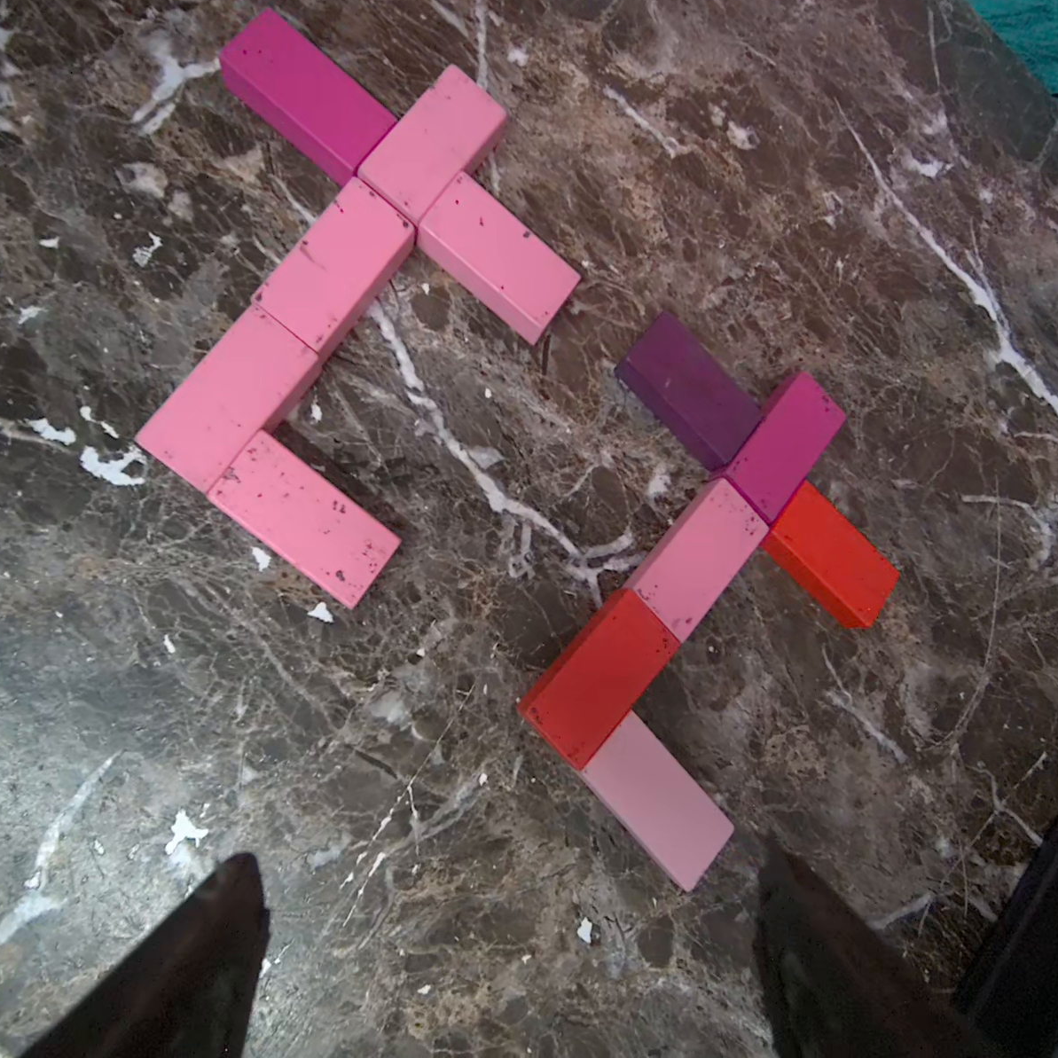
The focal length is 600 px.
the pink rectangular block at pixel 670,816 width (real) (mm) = 30
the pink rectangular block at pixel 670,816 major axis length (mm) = 59
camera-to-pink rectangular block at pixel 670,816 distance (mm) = 225
